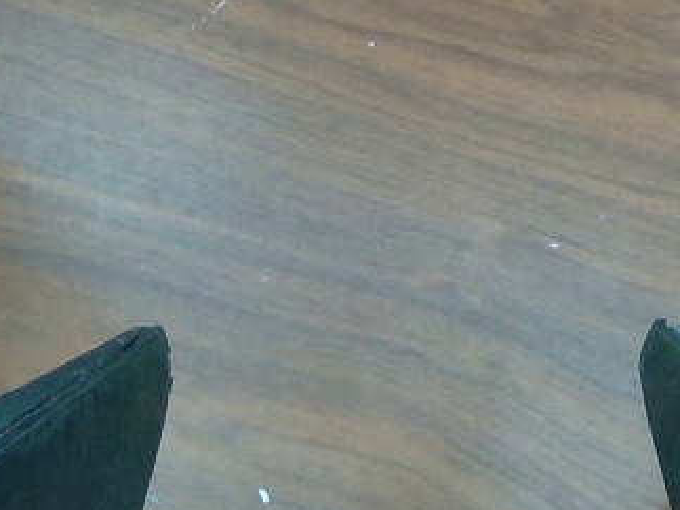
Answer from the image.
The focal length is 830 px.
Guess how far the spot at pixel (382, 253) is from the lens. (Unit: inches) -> 12 inches.
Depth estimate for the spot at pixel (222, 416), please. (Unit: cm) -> 31 centimeters.
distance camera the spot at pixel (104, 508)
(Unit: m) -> 0.12 meters.
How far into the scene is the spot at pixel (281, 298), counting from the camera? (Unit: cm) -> 31 centimeters.
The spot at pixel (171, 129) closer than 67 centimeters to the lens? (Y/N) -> Y.
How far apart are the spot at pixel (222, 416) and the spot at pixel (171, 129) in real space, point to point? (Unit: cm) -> 11 centimeters.
